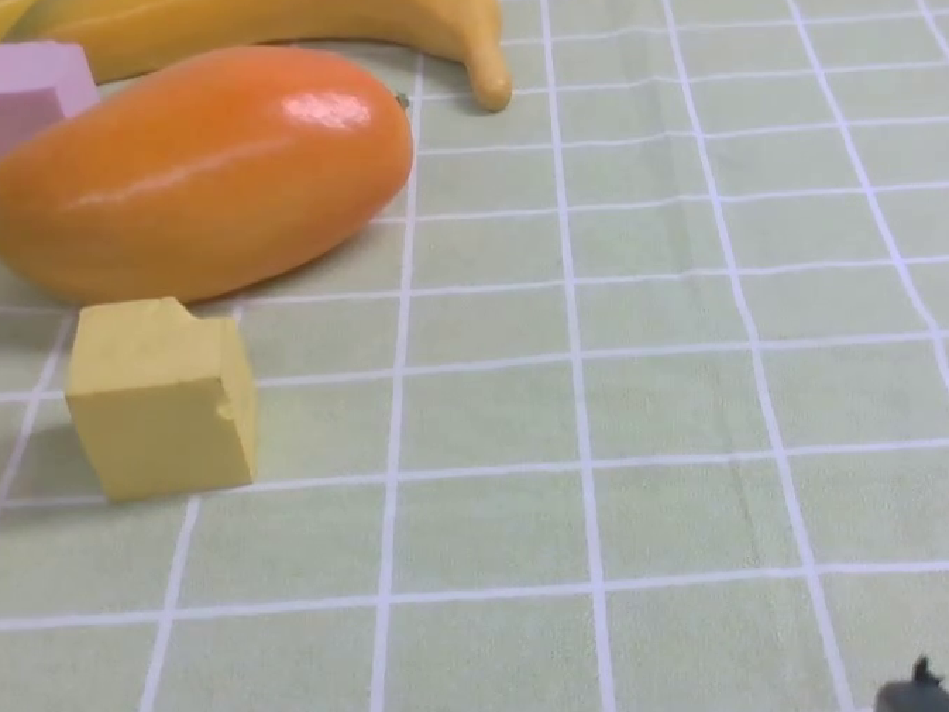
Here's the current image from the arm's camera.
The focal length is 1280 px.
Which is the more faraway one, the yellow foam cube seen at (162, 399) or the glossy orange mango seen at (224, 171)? The glossy orange mango is deeper.
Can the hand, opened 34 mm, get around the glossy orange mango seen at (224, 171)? No.
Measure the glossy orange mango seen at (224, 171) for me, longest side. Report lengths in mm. Estimated 119 mm.
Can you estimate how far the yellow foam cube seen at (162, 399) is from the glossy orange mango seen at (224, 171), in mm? Just about 85 mm.
